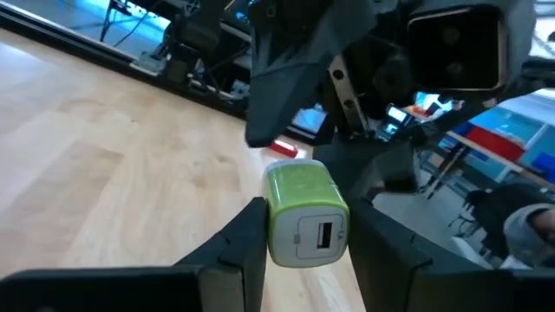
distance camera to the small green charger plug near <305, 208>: 8.9 cm
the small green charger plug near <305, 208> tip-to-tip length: 4.1 cm
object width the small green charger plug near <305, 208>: 2.6 cm
